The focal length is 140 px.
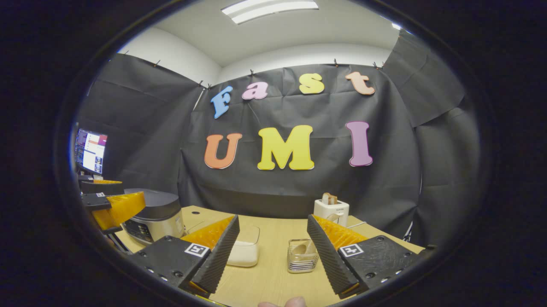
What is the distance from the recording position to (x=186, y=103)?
1118 millimetres

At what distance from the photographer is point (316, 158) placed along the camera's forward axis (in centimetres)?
76.8

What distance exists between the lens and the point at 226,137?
103.3cm

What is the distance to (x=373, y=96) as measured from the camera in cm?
69.1

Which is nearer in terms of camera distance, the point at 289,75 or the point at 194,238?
the point at 194,238

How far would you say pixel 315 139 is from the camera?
0.787 meters

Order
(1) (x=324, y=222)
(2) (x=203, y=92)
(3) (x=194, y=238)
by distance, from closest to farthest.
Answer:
(3) (x=194, y=238)
(1) (x=324, y=222)
(2) (x=203, y=92)

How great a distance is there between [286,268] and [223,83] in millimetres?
1775

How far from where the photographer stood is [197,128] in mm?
1135

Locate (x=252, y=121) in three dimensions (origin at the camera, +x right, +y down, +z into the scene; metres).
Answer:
(-0.138, -0.372, 0.990)

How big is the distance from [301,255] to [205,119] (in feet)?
4.466

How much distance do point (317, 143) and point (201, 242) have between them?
0.795 metres

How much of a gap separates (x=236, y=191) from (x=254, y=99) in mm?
835

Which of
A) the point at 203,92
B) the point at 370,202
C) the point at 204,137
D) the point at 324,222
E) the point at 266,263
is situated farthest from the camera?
the point at 203,92

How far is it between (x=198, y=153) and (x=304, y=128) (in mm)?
843

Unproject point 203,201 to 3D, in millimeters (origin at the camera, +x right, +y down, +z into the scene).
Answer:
(-533, 316, 985)

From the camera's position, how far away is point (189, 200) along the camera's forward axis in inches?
39.83

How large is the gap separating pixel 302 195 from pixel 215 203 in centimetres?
61.6

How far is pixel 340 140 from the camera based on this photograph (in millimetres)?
727

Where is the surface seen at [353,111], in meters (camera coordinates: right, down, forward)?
(0.529, -0.395, 0.734)

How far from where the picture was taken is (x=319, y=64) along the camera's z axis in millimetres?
928

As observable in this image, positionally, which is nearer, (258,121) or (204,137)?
(258,121)
